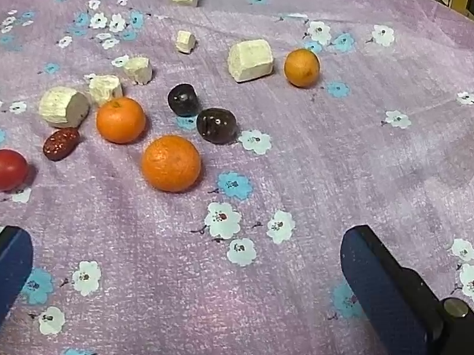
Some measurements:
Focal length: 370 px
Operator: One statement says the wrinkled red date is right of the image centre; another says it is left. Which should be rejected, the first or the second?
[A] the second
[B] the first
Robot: [B]
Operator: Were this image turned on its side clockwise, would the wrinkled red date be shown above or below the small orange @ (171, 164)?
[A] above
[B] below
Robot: [A]
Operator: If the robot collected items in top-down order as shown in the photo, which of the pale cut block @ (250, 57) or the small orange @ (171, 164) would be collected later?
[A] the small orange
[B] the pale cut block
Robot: [A]
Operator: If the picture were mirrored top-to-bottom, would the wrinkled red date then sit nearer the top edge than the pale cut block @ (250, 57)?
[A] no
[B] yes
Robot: [B]
